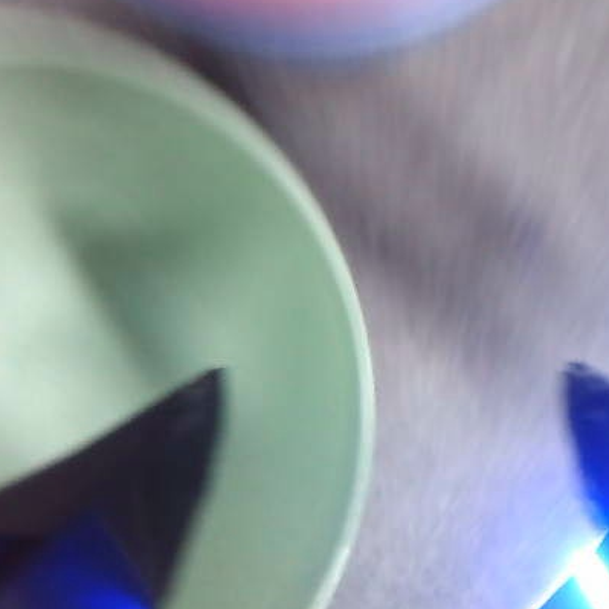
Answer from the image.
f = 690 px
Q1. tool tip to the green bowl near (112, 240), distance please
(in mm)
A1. approx. 113 millimeters

